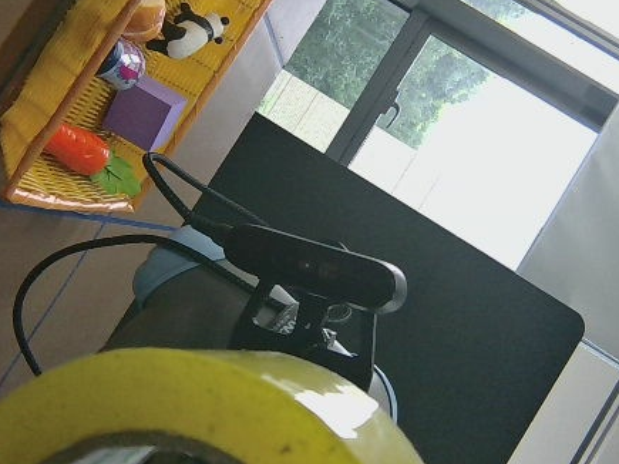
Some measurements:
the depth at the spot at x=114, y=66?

The camera is 23.9 in from the spot at x=114, y=66.

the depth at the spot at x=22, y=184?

The camera is 22.6 in from the spot at x=22, y=184.

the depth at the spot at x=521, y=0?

The camera is 52.5 in from the spot at x=521, y=0.

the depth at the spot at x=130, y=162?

The camera is 31.2 in from the spot at x=130, y=162.

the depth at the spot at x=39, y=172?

The camera is 25.0 in from the spot at x=39, y=172.

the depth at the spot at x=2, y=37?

The camera is 20.6 in from the spot at x=2, y=37.

